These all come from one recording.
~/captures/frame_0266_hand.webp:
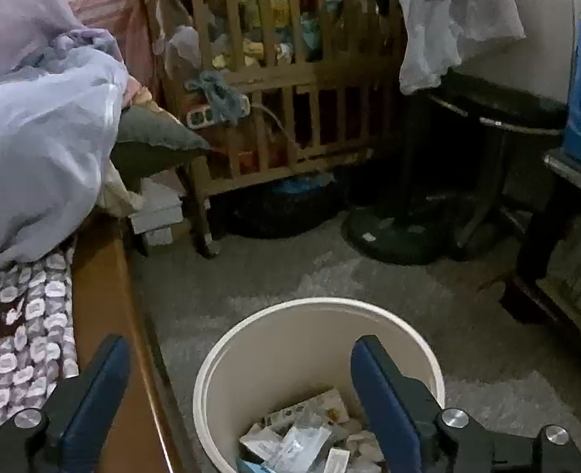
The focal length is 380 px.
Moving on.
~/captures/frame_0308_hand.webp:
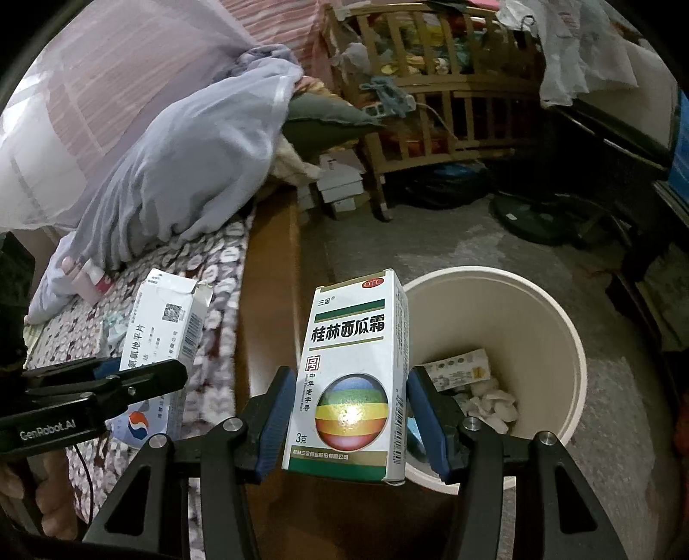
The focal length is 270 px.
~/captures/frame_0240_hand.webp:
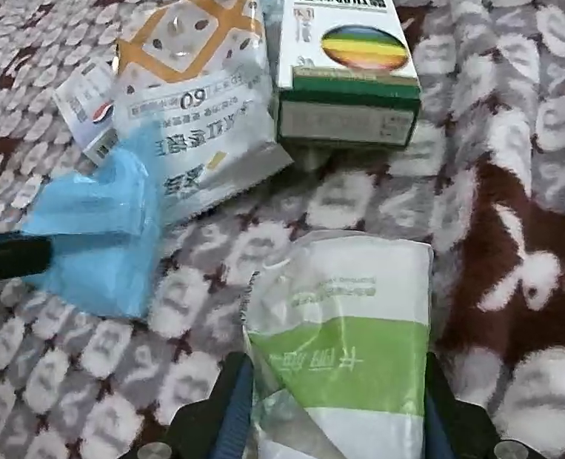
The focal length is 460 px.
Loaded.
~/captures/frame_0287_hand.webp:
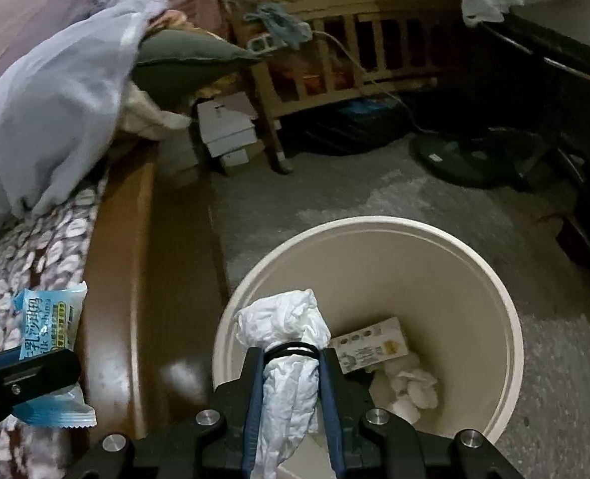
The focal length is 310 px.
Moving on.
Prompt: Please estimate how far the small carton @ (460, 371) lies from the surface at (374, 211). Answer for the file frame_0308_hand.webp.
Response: 80.3 cm

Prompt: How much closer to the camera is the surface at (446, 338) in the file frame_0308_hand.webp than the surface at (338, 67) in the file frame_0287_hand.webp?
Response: 42.6 cm

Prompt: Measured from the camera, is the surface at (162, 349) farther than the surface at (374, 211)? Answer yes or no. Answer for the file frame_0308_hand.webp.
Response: no

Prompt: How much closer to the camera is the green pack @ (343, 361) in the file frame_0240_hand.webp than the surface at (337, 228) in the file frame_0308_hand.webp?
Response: 94.0 cm

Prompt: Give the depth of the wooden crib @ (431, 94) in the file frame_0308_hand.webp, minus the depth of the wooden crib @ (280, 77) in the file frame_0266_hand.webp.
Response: -35.0 cm

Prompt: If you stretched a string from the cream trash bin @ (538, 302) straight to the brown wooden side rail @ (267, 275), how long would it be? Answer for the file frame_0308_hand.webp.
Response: 32.2 cm

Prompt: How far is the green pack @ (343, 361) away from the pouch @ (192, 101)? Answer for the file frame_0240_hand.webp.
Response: 14.3 cm

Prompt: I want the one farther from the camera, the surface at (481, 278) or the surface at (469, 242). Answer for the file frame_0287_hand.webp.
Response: the surface at (469, 242)

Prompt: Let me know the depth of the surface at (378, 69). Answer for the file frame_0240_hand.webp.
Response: 15.6 cm

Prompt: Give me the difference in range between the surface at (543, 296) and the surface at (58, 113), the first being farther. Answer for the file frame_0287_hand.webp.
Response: 30.7 cm

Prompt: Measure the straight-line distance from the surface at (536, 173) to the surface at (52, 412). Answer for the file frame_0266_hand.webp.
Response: 135.9 cm

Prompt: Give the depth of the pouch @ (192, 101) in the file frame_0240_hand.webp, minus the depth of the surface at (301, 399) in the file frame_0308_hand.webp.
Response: 8.5 cm

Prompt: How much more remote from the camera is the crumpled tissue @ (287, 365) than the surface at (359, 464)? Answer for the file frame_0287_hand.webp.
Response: 4.5 cm

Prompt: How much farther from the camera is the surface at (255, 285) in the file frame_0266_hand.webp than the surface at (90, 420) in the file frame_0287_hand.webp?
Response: 95.5 cm

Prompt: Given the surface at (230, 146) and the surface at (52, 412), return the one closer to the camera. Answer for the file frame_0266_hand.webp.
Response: the surface at (52, 412)

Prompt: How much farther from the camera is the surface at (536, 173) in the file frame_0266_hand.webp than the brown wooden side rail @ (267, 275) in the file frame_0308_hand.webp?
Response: 79.1 cm

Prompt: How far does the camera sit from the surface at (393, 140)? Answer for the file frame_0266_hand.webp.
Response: 125.8 cm

